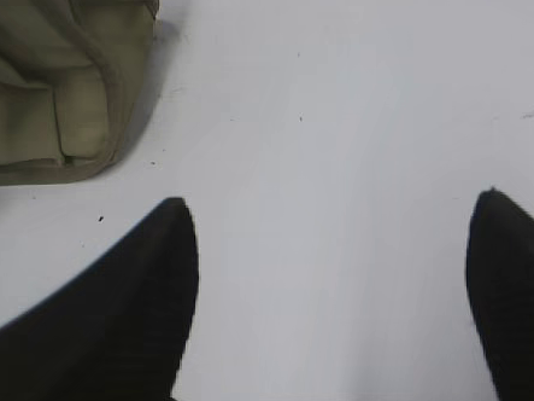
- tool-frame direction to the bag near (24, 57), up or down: down
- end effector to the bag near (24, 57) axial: 22.1 centimeters
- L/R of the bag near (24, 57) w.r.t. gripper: left
